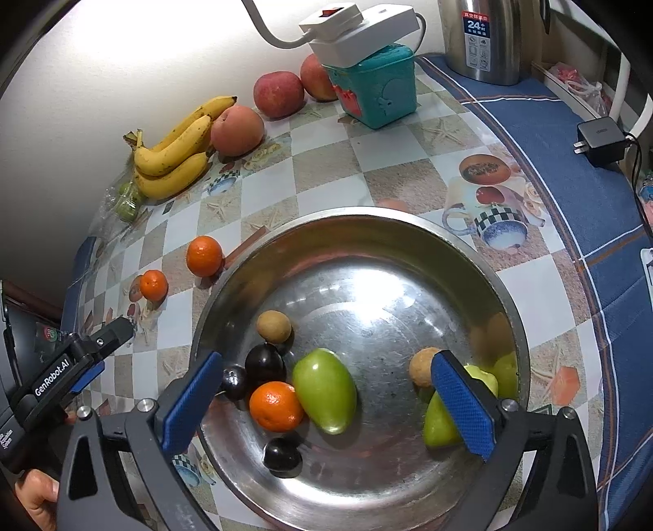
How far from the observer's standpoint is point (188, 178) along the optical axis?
0.994ft

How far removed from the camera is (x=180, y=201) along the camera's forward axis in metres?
0.312

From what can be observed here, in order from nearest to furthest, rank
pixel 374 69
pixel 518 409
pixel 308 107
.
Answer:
1. pixel 518 409
2. pixel 374 69
3. pixel 308 107

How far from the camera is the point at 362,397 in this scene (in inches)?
6.20

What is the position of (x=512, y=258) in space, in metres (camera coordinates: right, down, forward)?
(0.142, -0.017, 0.151)

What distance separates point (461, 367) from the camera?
0.088 m

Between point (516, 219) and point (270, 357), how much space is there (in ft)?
0.728

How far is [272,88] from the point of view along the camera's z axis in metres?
0.259

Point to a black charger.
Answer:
(602, 141)

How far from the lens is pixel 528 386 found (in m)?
0.097

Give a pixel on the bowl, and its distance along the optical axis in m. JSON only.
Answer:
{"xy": [408, 253], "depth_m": 0.166}

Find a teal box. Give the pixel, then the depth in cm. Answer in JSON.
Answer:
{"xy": [377, 92], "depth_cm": 19.1}

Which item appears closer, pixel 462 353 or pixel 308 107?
pixel 462 353

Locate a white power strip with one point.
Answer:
[359,30]

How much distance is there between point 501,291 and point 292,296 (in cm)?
15.1

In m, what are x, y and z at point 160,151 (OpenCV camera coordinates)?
(-0.251, -0.198, 0.283)

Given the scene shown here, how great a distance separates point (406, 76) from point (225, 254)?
26.7 centimetres

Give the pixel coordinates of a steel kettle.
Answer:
(485, 36)

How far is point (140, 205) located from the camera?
365 mm

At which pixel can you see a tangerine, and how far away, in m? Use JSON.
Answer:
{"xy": [276, 406], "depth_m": 0.142}

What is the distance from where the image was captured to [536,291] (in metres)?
0.136

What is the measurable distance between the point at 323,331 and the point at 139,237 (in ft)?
1.175
